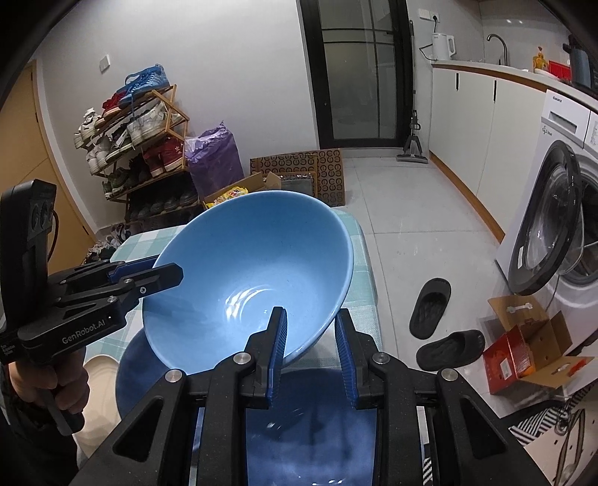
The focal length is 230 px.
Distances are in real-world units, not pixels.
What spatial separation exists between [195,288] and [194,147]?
89.7 centimetres

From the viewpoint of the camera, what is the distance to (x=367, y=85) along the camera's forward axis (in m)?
1.33

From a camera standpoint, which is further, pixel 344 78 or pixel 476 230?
pixel 344 78

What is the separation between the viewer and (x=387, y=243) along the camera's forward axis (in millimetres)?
1036

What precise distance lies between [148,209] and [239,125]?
70.6 cm

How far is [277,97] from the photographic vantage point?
35.94 inches

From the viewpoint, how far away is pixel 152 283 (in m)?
0.14

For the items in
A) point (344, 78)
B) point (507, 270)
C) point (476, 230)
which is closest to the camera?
point (507, 270)

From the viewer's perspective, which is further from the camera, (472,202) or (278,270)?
(472,202)

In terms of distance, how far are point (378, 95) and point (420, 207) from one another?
38.65 inches

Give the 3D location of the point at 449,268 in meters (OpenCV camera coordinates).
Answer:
(0.621, 0.040, 0.885)

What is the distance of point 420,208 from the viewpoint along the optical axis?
1204 millimetres

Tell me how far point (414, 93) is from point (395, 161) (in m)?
0.62

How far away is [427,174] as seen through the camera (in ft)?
4.91

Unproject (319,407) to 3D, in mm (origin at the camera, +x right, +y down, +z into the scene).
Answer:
(9, 148, 194)

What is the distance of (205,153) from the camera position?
2.610 ft

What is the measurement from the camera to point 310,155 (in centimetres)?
110.7

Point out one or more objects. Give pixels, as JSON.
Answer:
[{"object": "dark blue plate", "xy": [310, 430]}]
